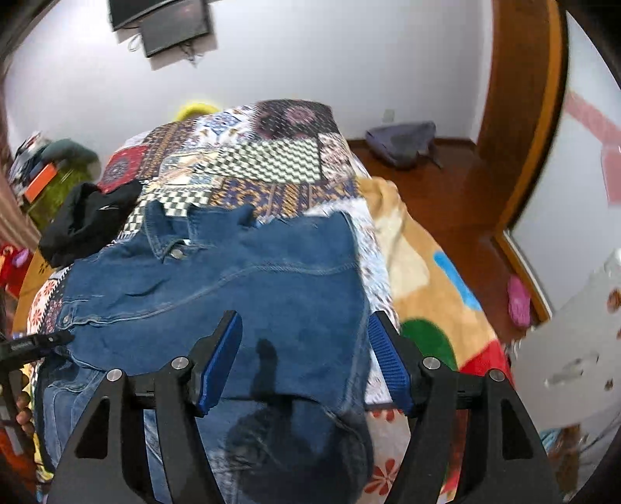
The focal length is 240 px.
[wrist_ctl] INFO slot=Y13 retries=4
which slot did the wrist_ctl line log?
The logged slot is Y13.
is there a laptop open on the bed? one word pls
No
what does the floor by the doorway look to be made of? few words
Dark reddish-brown wood
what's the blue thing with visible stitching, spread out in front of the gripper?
It's a piece of denim clothing laid out on the bed.
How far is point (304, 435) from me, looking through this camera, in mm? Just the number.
122
